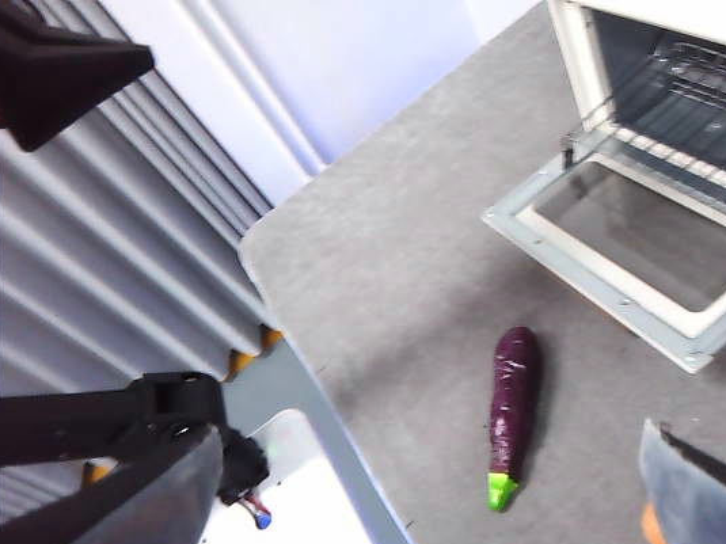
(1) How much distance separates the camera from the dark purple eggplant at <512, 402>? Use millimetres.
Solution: Measured from the camera, the dark purple eggplant at <512, 402> is 527 millimetres away.
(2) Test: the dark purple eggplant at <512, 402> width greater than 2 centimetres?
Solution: yes
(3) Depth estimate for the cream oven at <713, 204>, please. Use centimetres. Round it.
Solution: The camera sees the cream oven at <713, 204> at a depth of 55 centimetres.
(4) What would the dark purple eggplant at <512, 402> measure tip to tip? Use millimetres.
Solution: Along its longest axis, the dark purple eggplant at <512, 402> measures 160 millimetres.
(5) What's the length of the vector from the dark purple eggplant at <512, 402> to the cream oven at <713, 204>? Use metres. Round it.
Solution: The vector from the dark purple eggplant at <512, 402> to the cream oven at <713, 204> has a length of 0.26 metres.
